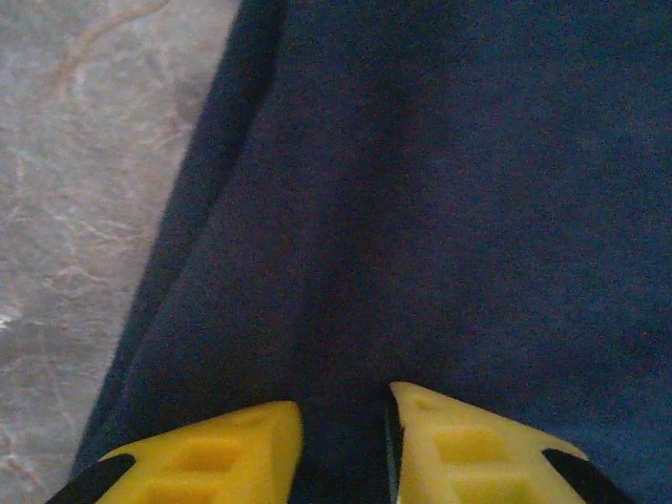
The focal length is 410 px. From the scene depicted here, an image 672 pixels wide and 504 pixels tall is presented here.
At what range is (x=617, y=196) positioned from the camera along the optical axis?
0.090 meters

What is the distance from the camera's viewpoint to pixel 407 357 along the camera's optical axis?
0.089 m

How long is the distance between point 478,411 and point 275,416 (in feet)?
0.124

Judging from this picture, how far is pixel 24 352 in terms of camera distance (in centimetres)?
8.0

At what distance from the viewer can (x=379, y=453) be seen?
0.310ft

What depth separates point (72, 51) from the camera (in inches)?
2.66

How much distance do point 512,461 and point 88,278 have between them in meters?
0.079

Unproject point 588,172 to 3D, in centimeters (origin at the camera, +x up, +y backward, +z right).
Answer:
(1.7, -8.8, 5.6)

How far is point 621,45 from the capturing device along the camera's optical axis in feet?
0.271

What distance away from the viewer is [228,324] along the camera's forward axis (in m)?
0.081

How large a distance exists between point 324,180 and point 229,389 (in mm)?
46

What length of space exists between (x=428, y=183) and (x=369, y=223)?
0.015 meters

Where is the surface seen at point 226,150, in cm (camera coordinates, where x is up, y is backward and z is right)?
(1.9, -7.6, -1.9)

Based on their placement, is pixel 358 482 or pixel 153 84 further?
pixel 358 482

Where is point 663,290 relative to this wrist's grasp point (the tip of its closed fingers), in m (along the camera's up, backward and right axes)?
(0.026, 0.000, 0.075)

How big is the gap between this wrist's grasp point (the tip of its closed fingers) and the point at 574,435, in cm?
5.9

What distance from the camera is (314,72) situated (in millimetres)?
75

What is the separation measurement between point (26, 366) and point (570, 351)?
115mm

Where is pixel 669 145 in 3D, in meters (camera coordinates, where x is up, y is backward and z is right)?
(0.024, -0.091, 0.075)

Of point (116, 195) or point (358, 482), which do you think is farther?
point (358, 482)

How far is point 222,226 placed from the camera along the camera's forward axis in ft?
0.255

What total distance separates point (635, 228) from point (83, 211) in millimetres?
114

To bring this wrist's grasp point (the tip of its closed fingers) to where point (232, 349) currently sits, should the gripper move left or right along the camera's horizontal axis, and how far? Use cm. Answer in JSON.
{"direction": "left", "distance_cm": 2.1}
